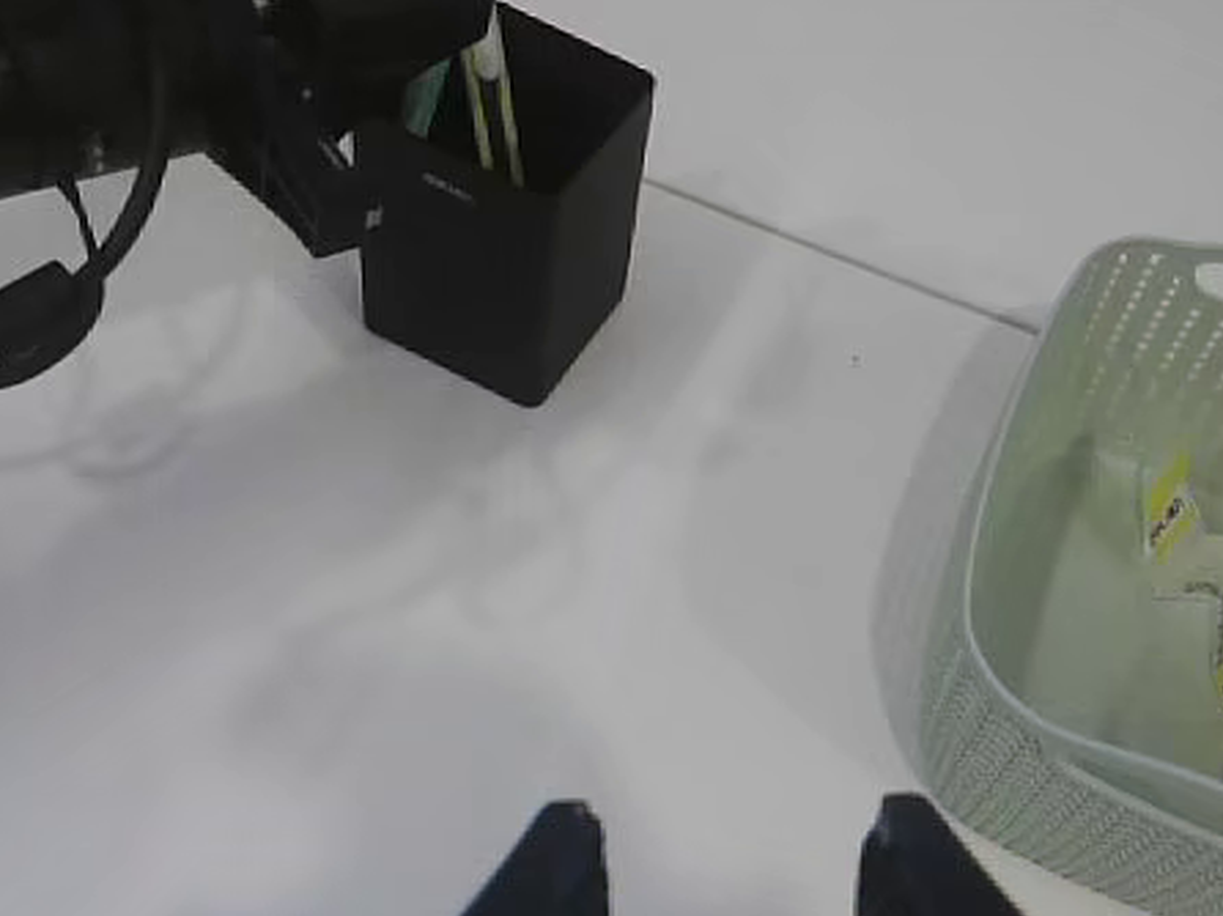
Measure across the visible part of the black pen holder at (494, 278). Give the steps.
Real size ~ 12.4 cm
Opposite edges: (420, 354), (578, 38)
Size in pixels = sqrt((578 - 420)**2 + (354 - 38)**2) = 353 px
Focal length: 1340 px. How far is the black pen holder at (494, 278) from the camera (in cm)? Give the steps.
Distance from the camera = focal length * real size / size in pixels = 1340 * 12.4 / 353 = 47.1 cm
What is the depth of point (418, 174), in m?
0.43
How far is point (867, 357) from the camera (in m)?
0.53
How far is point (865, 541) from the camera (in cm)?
48.1
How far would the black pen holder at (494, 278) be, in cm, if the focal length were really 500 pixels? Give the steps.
Distance from the camera = focal length * real size / size in pixels = 500 * 12.4 / 353 = 17.6 cm
